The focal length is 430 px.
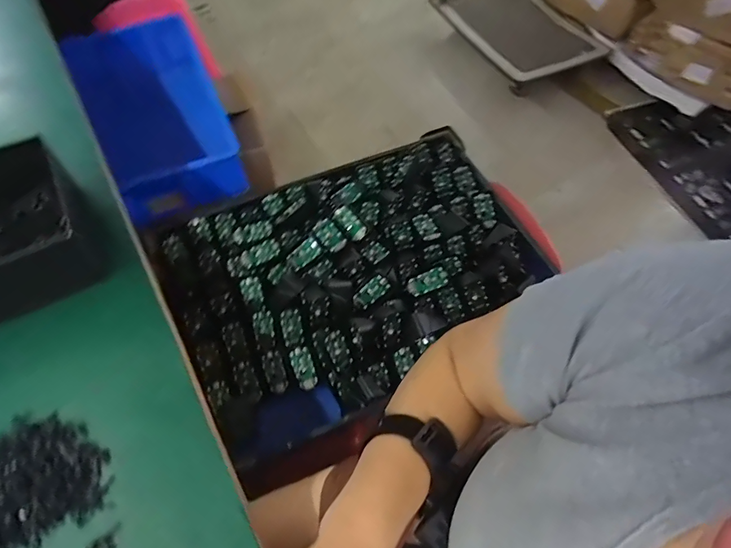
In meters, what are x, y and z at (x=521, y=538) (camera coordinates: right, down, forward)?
(0.083, 0.140, 0.229)

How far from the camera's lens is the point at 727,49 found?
4.036ft

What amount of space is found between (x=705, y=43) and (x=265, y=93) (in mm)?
1404

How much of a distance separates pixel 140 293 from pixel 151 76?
976 millimetres

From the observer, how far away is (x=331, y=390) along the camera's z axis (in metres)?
0.65

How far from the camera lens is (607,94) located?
5.043 ft

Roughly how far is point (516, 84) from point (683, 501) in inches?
66.25

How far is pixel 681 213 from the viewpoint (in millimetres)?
1310

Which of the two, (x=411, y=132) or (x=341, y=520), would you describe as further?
(x=411, y=132)

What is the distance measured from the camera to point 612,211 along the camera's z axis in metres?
1.41

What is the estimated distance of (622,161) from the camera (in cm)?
143.2

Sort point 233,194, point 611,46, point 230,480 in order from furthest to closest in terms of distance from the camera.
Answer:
1. point 611,46
2. point 233,194
3. point 230,480

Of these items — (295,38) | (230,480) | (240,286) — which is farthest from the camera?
(295,38)

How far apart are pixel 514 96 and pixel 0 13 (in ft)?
4.93

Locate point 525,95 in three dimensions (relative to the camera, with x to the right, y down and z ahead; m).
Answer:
(0.591, -0.658, 1.591)

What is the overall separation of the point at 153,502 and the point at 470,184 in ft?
2.25

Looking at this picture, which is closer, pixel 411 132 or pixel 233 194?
pixel 233 194

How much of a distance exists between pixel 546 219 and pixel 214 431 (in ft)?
4.61

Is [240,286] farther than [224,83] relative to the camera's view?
No

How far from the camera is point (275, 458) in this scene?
570 millimetres

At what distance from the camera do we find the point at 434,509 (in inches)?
12.18

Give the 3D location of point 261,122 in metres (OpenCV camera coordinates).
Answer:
(-0.382, -0.557, 1.582)

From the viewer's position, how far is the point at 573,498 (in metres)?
0.21
